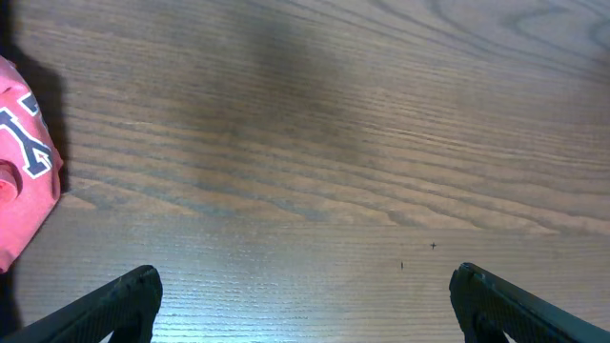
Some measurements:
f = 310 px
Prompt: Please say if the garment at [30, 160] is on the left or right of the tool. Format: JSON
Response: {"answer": "left"}

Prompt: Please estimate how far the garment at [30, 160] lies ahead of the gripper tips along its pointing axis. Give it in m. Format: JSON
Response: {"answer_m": 0.108}

